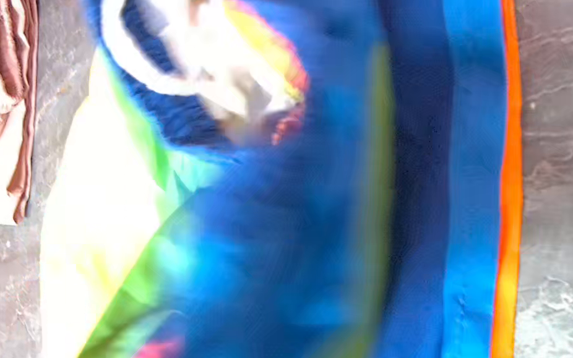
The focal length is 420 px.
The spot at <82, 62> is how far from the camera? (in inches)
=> Its depth is about 15.6 in.
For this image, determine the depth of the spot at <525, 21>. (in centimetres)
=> About 17.2 cm from the camera.
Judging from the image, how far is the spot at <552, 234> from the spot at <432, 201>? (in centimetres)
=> Just about 4.6 cm.
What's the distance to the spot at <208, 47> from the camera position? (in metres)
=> Roughly 0.155 m from the viewpoint.
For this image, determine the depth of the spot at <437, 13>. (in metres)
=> I'd say 0.175 m.
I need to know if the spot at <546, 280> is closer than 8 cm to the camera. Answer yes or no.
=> no
